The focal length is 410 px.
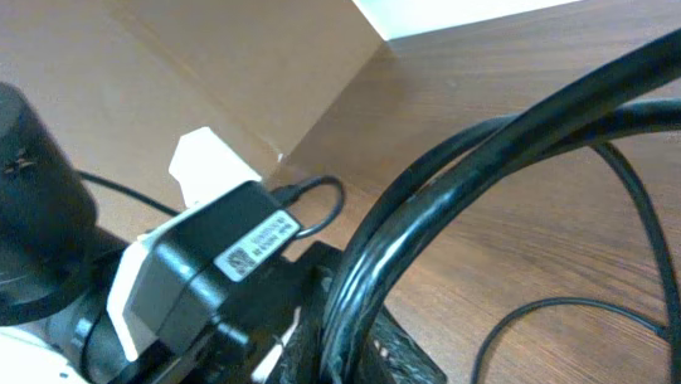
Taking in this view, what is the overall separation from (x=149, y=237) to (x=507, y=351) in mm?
342

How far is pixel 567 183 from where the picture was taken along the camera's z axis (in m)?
0.430

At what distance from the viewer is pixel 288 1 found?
93.5 centimetres

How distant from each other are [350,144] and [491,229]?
1.381 ft

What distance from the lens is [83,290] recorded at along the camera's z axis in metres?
0.177

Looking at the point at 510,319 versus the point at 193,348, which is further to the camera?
the point at 510,319

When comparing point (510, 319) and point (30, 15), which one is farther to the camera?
point (30, 15)

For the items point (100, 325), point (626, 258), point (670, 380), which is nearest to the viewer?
point (100, 325)

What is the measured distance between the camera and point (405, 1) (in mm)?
880

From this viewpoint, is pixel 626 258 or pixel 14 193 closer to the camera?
pixel 14 193

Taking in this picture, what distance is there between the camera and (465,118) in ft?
2.035

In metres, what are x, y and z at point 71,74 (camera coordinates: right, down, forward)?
(-0.519, -0.226, 0.775)

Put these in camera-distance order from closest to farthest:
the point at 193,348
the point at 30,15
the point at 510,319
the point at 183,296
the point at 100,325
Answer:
the point at 183,296, the point at 193,348, the point at 100,325, the point at 510,319, the point at 30,15

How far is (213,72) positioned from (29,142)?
31.72 inches

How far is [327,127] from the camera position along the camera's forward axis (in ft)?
3.155

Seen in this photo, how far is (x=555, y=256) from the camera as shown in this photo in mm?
388

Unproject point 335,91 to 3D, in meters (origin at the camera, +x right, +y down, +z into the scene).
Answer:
(-0.012, -0.254, 1.031)

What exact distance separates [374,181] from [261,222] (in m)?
0.558

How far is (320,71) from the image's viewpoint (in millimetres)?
1004

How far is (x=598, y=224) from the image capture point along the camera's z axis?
0.378 m

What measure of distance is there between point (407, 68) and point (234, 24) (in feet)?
1.281

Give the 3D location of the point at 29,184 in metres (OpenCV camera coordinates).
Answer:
(-0.111, -0.003, 0.144)

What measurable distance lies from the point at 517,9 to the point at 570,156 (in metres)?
0.381
